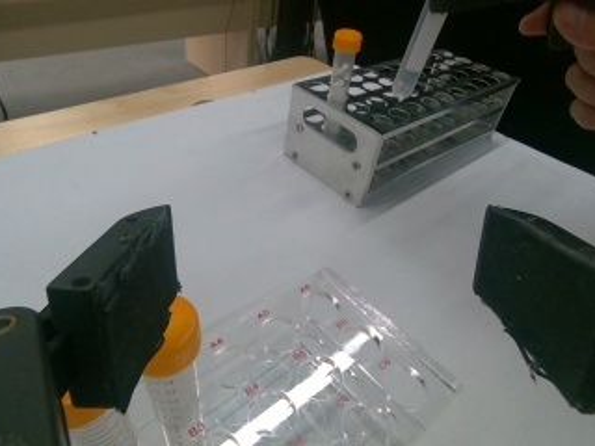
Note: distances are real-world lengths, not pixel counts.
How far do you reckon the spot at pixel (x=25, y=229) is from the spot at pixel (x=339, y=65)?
0.267 m
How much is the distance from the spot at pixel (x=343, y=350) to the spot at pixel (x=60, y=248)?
0.218 m
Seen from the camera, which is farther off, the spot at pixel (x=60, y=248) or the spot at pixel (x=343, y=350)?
the spot at pixel (x=60, y=248)
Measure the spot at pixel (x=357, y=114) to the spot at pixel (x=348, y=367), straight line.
0.221 m
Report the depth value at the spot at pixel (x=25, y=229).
0.285 m
